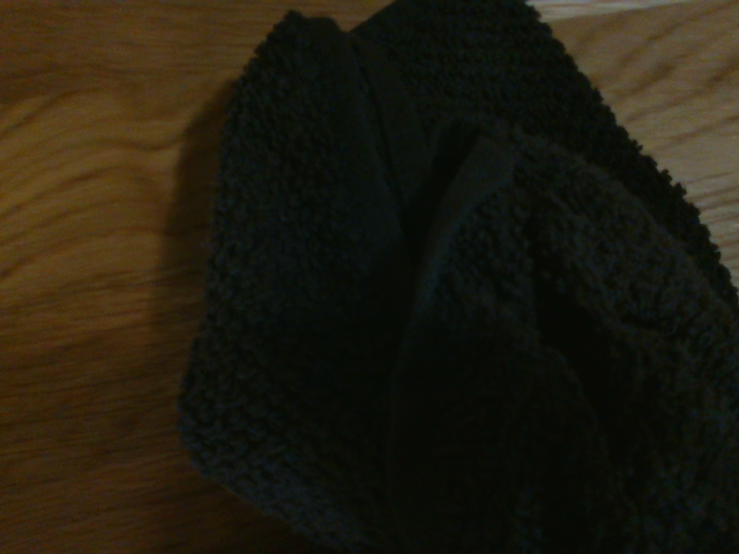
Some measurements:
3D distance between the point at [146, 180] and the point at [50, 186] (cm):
2.6
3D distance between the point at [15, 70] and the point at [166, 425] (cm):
10.6
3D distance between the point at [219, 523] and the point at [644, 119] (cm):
16.1
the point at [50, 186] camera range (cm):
19.3
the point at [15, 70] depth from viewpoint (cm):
19.4
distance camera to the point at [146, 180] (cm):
19.3
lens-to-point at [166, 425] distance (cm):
19.0
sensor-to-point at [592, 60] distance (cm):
19.7
